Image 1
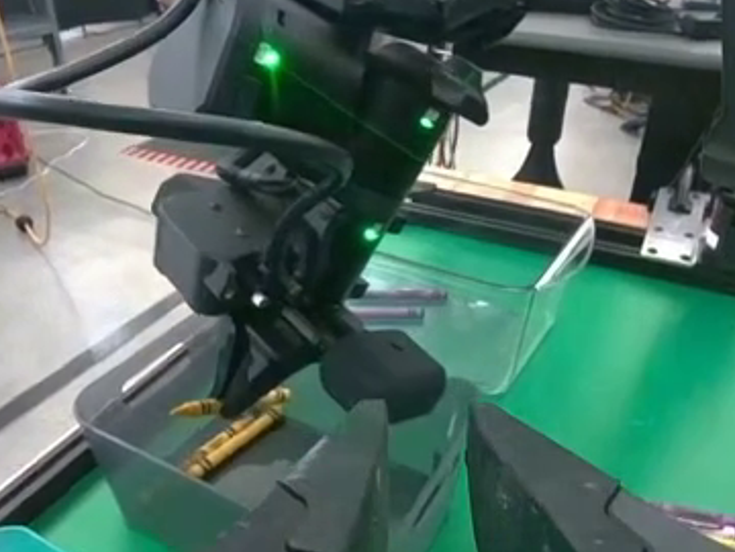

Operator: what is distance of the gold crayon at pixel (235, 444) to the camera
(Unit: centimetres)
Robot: ~42.4 cm
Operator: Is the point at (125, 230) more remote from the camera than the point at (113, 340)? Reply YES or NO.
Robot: YES
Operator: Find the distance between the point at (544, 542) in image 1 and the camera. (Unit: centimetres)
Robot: ~6.9 cm
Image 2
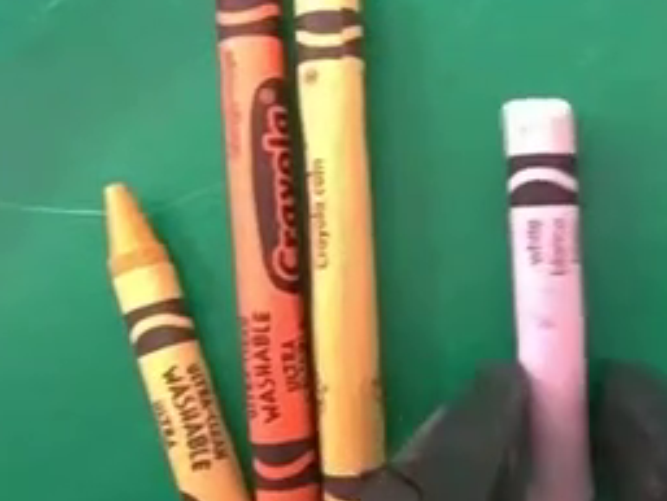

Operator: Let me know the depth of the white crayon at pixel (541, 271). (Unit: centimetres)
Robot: ~9.9 cm
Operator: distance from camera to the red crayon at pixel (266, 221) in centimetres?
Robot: ~11.7 cm
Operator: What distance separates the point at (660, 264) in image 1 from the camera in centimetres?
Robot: ~63.9 cm
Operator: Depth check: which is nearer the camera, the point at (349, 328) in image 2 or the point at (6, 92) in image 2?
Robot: The point at (349, 328) in image 2
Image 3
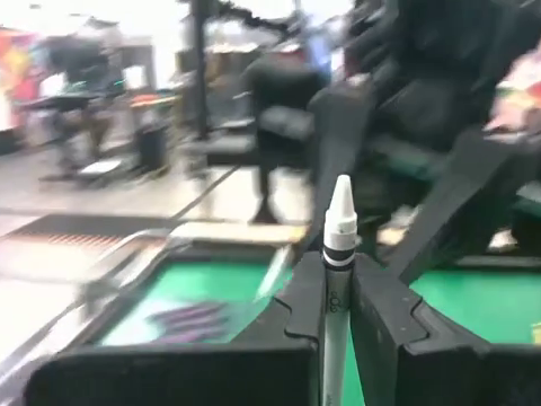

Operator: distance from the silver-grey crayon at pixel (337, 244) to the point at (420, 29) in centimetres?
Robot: ~12.4 cm
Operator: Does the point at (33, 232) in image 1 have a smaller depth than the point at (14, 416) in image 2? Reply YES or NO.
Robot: NO
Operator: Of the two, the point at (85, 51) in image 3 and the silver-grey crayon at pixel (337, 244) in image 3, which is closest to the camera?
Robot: The silver-grey crayon at pixel (337, 244) in image 3
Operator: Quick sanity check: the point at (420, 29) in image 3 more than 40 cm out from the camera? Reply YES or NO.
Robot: NO
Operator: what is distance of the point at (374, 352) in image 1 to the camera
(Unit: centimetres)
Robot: ~29.8 cm
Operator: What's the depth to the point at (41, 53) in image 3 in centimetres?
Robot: ~461.9 cm
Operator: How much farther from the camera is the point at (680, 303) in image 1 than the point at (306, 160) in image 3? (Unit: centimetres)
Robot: 38.8 cm
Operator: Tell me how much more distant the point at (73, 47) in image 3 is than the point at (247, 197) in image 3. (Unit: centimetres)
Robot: ~55.3 cm
